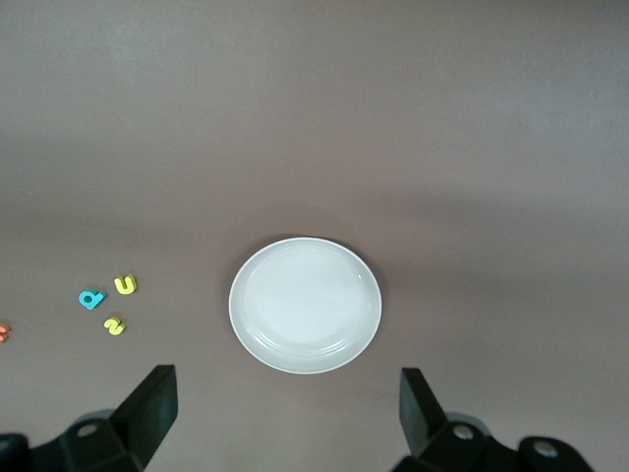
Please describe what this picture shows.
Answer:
A white plate rests on a plain greyish-beige surface with a few small colourful letter-shaped pieces to its left and two black gripper fingers at the bottom edge.
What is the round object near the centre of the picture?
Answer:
A white plate
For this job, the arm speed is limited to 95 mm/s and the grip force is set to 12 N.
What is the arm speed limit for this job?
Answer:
The arm speed is limited to 95 mm/s.
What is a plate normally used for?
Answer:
Serving or holding food
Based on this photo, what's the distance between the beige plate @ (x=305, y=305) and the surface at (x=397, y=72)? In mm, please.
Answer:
~311 mm
